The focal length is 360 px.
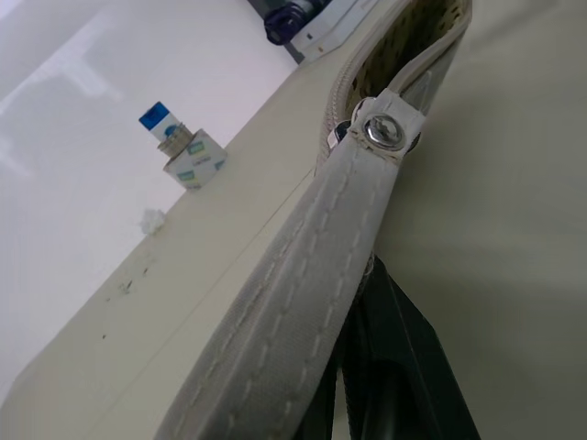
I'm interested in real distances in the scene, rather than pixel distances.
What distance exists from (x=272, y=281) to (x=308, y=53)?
2.013 ft

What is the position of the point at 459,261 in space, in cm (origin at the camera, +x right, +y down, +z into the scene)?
(5.9, 1.4, 12.8)

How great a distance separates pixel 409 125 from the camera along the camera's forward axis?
8.2cm

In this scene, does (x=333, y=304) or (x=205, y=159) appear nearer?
(x=333, y=304)

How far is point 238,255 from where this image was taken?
29.4cm

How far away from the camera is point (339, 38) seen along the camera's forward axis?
0.545m

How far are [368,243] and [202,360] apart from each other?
3.6 cm

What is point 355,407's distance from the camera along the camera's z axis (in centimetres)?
6.7

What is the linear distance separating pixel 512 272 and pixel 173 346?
0.227m

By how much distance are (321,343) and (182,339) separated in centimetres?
22.4

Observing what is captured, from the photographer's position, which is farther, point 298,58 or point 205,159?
point 298,58

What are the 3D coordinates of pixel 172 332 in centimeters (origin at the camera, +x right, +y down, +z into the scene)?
(-9.2, 8.6, 27.9)

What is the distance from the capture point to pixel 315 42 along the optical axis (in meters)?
0.569

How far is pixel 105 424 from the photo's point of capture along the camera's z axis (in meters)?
0.250

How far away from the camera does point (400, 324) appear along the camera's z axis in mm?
64

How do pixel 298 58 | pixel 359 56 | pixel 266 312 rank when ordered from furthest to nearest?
pixel 298 58 > pixel 359 56 > pixel 266 312

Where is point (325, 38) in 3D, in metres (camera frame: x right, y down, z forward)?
(0.050, -0.281, 0.554)

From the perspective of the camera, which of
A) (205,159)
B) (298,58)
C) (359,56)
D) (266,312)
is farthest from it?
(298,58)

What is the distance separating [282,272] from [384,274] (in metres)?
0.022

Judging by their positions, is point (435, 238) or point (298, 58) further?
point (298, 58)

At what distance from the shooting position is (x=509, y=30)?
0.212m

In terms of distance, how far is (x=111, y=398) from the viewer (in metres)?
0.274
